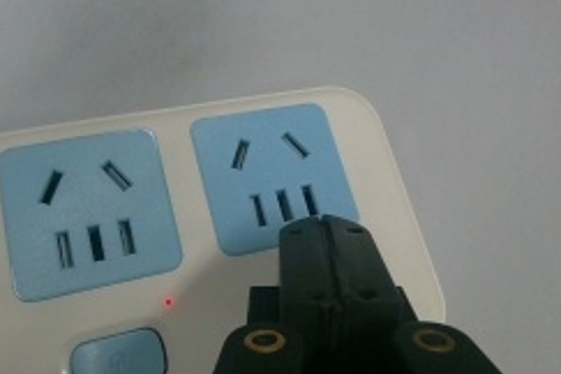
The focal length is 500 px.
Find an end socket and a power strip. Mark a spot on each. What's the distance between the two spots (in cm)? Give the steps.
End socket: at (275, 178), depth ≈ 11.8 cm
Power strip: at (72, 298), depth ≈ 10.1 cm
Offset in the image plane ≈ 4.9 cm
Depth offset = 11.8 - 10.1 = 1.7 cm
Total distance = √(offset in the image plane² + depth offset²) = √(4.9² + 1.7²) = 5.2 cm
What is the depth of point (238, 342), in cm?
7.2
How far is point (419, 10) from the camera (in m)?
0.18
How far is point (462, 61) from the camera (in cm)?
18.0
